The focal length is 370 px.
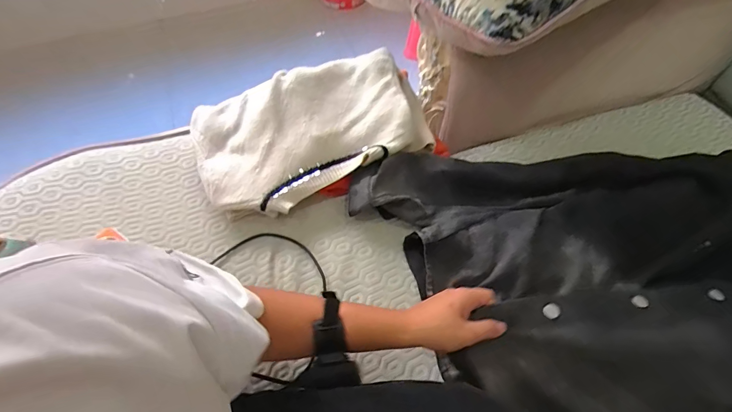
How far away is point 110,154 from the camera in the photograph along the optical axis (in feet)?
2.324

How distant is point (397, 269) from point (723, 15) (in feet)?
2.847

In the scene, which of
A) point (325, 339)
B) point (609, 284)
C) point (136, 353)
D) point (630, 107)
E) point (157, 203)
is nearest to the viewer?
point (136, 353)

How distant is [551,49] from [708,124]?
37.3 cm

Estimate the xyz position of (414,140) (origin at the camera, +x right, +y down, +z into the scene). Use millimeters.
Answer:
(87, -118, 674)

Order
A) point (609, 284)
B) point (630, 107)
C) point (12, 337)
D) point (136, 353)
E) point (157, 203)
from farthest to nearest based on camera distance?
point (630, 107)
point (157, 203)
point (609, 284)
point (136, 353)
point (12, 337)

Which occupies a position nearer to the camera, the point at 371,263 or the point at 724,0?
the point at 371,263

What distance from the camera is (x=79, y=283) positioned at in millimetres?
220

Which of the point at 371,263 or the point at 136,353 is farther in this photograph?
the point at 371,263

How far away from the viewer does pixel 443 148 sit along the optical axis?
745 mm

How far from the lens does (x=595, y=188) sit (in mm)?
630

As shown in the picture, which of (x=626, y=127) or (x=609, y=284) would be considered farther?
(x=626, y=127)

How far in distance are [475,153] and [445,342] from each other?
1.456 feet

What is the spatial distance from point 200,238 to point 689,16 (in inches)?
41.72

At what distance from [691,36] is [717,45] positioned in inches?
2.74

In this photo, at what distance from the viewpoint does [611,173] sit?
24.88 inches

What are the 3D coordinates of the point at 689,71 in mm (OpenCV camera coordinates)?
(713, -298, 825)

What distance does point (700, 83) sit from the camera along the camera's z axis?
84.7 cm

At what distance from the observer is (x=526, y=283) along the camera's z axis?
563 mm

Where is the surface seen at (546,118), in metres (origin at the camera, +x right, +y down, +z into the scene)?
(0.395, -0.192, 0.818)

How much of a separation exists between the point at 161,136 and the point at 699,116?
1121 millimetres

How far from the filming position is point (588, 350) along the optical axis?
18.15 inches

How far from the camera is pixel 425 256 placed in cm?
57.8
